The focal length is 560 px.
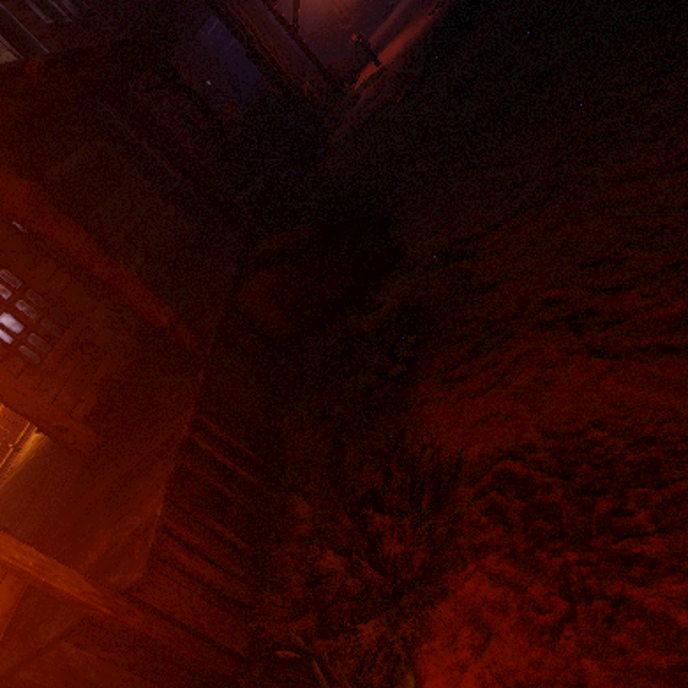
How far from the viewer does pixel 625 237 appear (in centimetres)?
387

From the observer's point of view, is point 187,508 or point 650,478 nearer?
point 650,478

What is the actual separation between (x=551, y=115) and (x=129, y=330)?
579cm

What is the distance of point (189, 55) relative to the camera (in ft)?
71.8

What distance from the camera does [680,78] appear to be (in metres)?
4.81

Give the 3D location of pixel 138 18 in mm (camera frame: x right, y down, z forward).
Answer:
(-4954, -7607, 14503)

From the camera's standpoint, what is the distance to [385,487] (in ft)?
10.3

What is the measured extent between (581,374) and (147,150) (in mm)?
12062

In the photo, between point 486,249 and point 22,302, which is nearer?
point 486,249

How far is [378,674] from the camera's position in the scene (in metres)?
2.52

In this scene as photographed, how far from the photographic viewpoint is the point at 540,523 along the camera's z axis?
8.93ft

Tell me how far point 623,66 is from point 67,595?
6233 mm

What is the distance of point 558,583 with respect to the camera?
8.01ft

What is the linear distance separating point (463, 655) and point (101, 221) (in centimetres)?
880

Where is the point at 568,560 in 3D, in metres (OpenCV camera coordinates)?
(1.01, 0.98, 2.47)

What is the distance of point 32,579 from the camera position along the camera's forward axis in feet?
8.98

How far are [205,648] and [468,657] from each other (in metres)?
1.67

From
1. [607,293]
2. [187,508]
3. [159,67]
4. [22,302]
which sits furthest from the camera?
[22,302]

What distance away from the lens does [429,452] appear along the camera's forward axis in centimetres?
323

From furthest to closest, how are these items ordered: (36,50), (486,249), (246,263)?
(36,50) → (246,263) → (486,249)

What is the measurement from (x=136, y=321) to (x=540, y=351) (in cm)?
627

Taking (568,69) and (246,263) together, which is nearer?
(568,69)

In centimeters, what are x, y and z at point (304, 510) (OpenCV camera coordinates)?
(-27, 111, 358)
